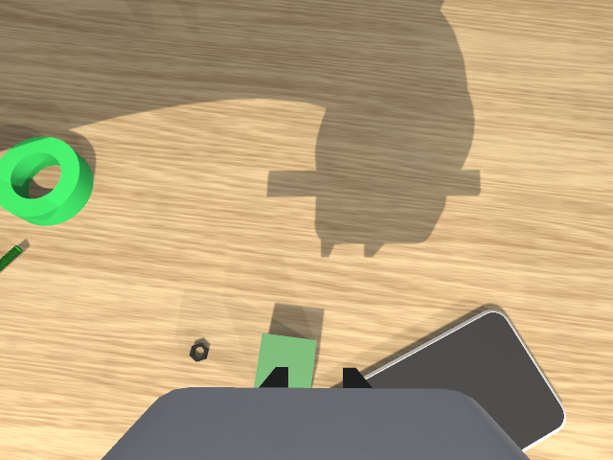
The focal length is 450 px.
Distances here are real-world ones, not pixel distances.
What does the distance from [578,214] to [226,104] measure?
0.25m

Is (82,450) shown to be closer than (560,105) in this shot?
Yes

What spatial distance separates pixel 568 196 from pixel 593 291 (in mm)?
63

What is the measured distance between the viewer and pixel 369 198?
29.9cm

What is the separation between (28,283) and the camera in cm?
28.6

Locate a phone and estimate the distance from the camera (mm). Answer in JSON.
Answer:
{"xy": [483, 375], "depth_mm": 258}

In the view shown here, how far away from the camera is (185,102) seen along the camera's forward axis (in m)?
0.32

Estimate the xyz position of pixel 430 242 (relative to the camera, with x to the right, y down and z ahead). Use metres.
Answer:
(0.080, 0.008, 0.290)

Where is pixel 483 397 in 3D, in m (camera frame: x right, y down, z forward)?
(0.100, 0.094, 0.254)

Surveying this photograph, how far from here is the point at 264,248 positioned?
290mm

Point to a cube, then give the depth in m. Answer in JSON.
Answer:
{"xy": [286, 356], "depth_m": 0.241}

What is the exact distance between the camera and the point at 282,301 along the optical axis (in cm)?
28.0

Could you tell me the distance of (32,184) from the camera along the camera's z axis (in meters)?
0.31

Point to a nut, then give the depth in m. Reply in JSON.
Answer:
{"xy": [193, 350], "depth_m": 0.269}

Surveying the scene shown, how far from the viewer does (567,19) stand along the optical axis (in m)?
0.34

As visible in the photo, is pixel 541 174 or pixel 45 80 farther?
pixel 45 80

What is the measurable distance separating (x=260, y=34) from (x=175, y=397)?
319 millimetres

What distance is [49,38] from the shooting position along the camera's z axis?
1.118 feet

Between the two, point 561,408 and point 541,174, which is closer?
point 561,408

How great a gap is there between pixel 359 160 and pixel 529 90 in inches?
5.28
